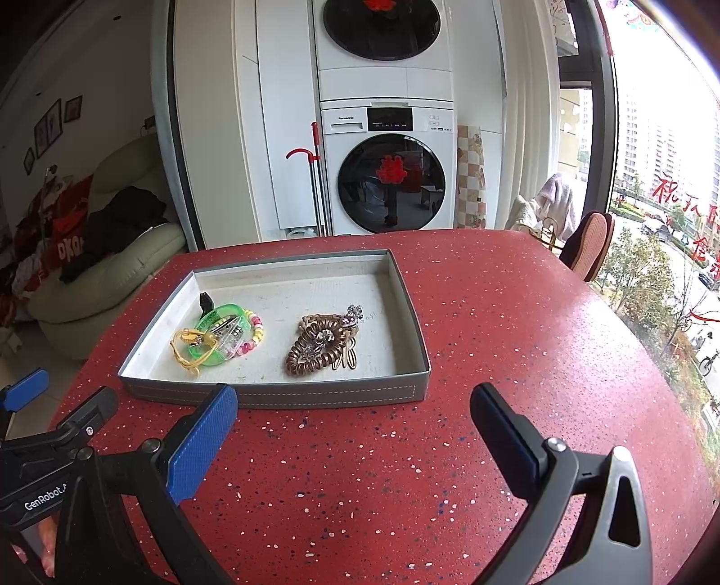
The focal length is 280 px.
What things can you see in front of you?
A speckled table, a shallow box of trinkets, front-loading machines, a sofa, a chair and a window.
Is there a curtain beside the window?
Yes, a pale curtain hangs beside the window.
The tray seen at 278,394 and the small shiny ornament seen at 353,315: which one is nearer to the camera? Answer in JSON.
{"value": "tray"}
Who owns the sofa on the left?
I can't tell who owns the sofa just from what I see.
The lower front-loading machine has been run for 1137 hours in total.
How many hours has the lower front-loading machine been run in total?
It has been run for 1137 hours in total.
